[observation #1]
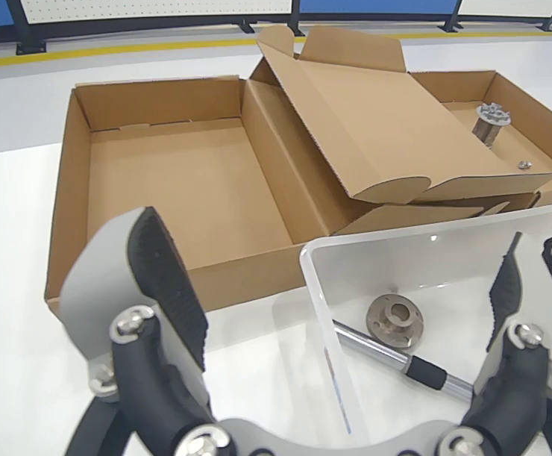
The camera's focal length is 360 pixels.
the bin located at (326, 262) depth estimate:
0.30 metres
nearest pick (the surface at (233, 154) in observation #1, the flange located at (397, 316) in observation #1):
the flange located at (397, 316) in observation #1
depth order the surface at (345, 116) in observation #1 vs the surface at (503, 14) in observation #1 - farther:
the surface at (503, 14) in observation #1
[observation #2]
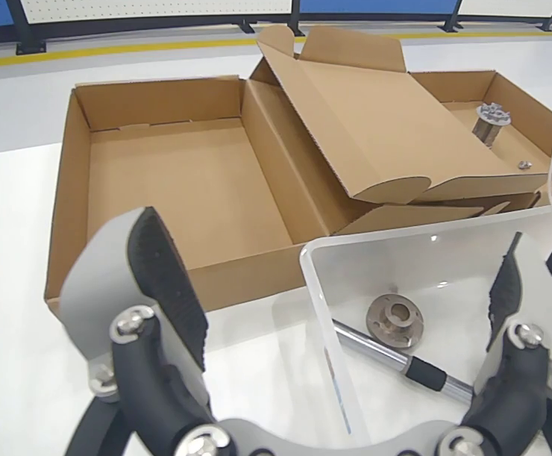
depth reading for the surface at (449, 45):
2.41 metres
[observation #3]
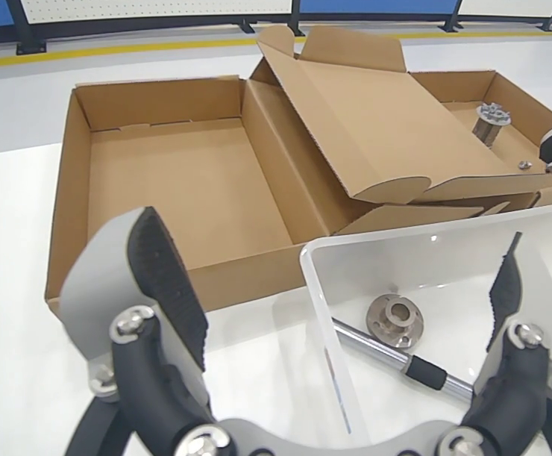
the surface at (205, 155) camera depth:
0.51 metres
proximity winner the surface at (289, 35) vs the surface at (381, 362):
the surface at (381, 362)
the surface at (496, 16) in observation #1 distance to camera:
2.55 metres
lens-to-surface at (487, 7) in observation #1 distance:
2.46 metres
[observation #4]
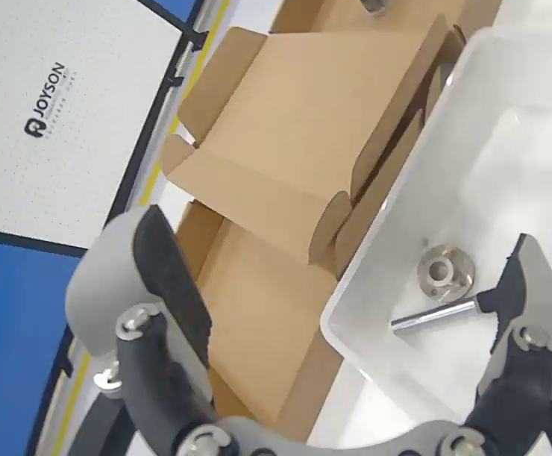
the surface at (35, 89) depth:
1.68 metres
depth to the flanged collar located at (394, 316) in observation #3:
0.34 metres
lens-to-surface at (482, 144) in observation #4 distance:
0.33 metres
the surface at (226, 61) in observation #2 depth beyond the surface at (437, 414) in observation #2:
1.59 metres
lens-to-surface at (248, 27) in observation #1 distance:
2.05 metres
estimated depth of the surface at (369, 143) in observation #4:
0.31 metres
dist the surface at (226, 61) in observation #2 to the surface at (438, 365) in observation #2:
1.90 metres
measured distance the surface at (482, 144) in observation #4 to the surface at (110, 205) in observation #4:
1.99 metres
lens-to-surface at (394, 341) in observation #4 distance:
0.35 metres
